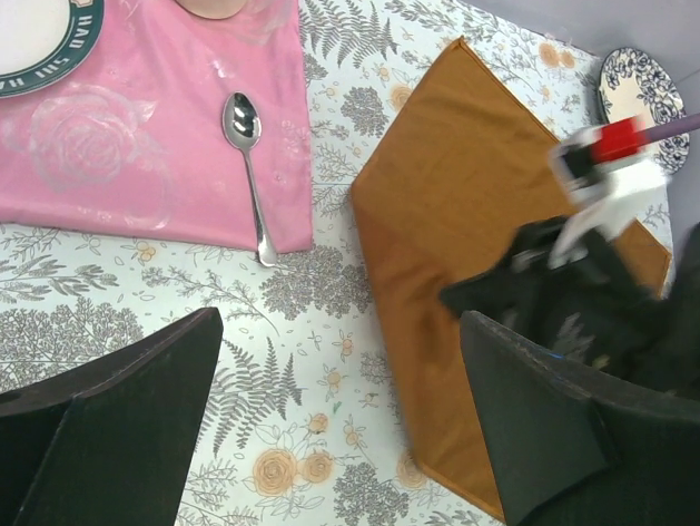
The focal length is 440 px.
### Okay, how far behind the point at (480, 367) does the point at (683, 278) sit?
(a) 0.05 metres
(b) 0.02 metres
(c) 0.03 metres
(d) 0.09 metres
a

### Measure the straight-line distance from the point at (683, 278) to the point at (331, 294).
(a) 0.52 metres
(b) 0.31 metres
b

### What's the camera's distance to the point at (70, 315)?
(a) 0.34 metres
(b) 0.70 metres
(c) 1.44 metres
a

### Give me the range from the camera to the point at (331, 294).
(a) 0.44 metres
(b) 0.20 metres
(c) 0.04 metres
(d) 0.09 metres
a

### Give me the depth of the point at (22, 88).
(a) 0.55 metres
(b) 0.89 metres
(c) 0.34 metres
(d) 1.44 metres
c

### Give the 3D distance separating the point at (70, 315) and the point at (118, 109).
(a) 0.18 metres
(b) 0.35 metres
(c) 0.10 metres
a

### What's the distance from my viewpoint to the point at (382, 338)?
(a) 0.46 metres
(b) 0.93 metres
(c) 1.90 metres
a

